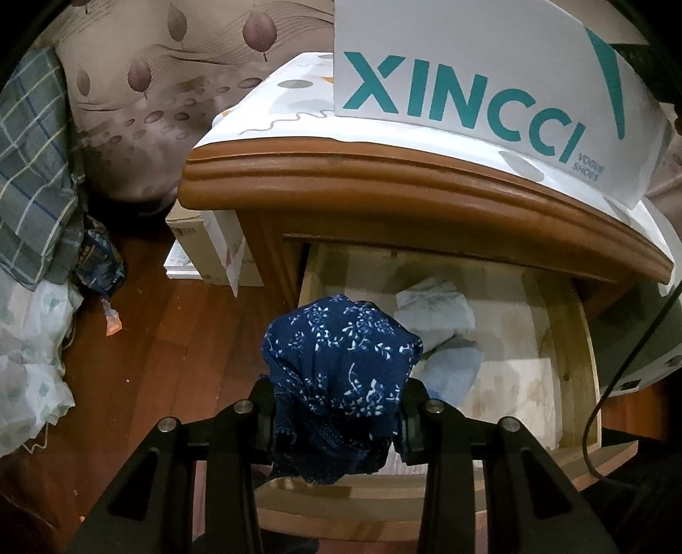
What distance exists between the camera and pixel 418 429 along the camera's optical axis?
7.1 centimetres

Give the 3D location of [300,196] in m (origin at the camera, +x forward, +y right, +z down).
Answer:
(0.119, -0.019, -0.044)

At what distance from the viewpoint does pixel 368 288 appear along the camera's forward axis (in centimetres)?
33.1

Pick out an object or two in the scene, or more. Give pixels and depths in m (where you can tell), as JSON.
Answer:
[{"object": "wooden nightstand", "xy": [384, 188], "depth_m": 0.114}, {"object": "cable", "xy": [626, 361]}, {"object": "open wooden drawer", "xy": [580, 375]}, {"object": "patterned cloth", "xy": [273, 111], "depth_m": 0.139}]

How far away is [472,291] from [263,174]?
31.4cm

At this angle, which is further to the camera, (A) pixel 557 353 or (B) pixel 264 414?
(A) pixel 557 353

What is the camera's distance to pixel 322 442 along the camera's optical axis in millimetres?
77

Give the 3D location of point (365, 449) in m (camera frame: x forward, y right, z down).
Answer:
(0.077, 0.009, 0.054)

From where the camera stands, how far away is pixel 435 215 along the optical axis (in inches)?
4.72

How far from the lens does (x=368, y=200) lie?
0.387ft

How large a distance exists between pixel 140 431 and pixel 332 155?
0.700 meters

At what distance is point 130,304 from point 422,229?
0.814m

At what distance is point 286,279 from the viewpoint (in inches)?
9.83

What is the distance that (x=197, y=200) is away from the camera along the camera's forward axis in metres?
0.123

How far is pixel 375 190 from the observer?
0.377 ft

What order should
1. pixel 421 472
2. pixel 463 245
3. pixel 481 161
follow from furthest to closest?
pixel 421 472, pixel 463 245, pixel 481 161

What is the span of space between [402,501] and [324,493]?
0.202ft

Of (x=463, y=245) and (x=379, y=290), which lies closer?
(x=463, y=245)
